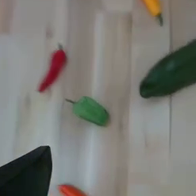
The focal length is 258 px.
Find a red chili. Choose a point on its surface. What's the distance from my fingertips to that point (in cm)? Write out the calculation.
Where the fingertips would meet: pixel (135, 159), depth ≈ 11.0 cm
Red chili: pixel (54, 66), depth ≈ 29.7 cm
Forward = object depth - fingertip depth = 29.7 - 11.0 = 18.7 cm
Right of the fingertips ≈ -7.7 cm
Down from the fingertips ≈ -7.5 cm
Total distance = sqrt(forward^2 + right^2 + down^2) = sqrt(18.7^2 + (-7.7)^2 + (-7.5)^2) = 21.6 cm
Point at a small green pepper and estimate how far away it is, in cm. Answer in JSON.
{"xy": [90, 111], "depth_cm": 27.1}
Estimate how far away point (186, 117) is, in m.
0.279
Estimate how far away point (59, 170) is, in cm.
28.3
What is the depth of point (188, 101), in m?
0.283
